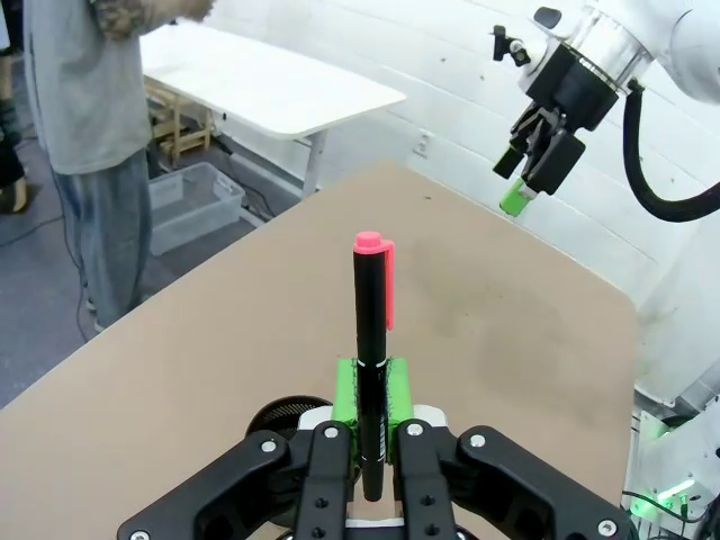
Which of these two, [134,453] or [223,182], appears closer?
[134,453]

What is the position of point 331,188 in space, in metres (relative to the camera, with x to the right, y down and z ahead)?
(-0.048, -0.147, 0.676)

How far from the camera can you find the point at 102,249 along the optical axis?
0.980 metres

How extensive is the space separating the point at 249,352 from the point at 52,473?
0.787 ft

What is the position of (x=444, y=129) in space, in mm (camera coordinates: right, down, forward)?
(360, -615, 1624)

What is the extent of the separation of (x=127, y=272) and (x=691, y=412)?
101.35 inches

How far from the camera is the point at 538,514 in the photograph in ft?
0.243

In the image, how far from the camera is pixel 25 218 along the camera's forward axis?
157.8cm

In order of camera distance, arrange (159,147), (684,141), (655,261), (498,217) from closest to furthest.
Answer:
(498,217) < (684,141) < (655,261) < (159,147)

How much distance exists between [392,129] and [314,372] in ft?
5.107

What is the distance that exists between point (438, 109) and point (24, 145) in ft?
8.593

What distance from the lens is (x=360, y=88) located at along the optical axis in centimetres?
112.9

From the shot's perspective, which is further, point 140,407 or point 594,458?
point 594,458

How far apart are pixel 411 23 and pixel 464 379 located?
1538 mm

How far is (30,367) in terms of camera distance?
1.096 metres

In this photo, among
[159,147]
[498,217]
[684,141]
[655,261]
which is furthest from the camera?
[159,147]

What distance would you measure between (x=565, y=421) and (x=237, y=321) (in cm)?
40.2

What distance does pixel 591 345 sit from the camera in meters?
0.536

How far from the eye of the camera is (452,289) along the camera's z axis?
0.553 m

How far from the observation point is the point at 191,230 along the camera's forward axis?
171.9 centimetres

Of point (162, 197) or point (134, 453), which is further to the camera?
point (162, 197)

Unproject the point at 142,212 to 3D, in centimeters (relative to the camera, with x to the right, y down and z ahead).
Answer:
(-61.4, -18.0, 103.2)

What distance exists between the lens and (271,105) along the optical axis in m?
0.894
